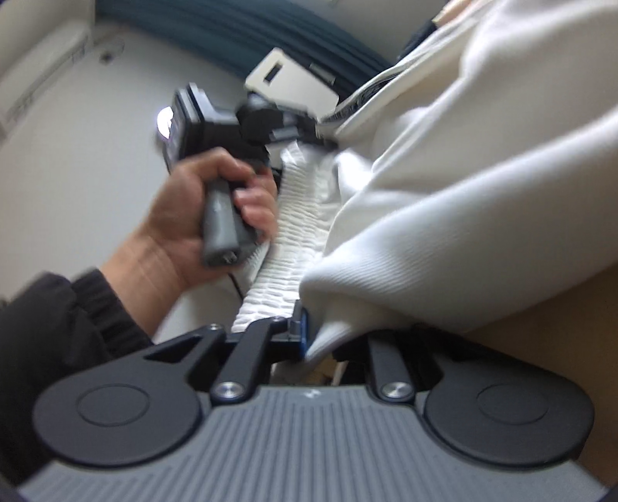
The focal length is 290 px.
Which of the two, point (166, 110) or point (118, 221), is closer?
point (118, 221)

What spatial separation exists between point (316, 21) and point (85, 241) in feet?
5.546

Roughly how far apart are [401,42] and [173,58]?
156.0 centimetres

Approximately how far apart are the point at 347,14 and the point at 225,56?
2.931 feet

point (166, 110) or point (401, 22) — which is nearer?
point (401, 22)

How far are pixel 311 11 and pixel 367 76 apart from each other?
1.757 feet

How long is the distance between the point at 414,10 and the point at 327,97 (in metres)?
0.745

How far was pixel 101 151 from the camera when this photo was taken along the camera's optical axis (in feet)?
3.965

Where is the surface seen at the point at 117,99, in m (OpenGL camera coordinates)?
(-1.248, 0.908, -1.320)

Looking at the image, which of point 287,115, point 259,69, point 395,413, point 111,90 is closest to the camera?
point 395,413

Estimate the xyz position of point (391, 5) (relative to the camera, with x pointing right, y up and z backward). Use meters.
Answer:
(0.402, 1.278, -1.101)

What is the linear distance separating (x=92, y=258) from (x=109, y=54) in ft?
5.129

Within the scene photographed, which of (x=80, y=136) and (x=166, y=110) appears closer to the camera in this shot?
(x=80, y=136)

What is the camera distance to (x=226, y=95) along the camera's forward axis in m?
1.705

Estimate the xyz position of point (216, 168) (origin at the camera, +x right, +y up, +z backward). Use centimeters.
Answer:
(-8.7, 6.5, -23.3)

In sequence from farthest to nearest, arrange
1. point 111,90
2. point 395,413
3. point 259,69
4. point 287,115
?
point 111,90 > point 259,69 > point 287,115 > point 395,413

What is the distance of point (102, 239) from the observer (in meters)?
1.108

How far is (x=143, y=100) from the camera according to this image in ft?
4.619

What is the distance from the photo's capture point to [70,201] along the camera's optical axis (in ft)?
3.456

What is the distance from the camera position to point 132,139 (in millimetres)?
1323

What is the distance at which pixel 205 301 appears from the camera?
1193mm

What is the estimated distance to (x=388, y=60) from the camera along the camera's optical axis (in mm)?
1422

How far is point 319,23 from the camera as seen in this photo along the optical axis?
4.201ft
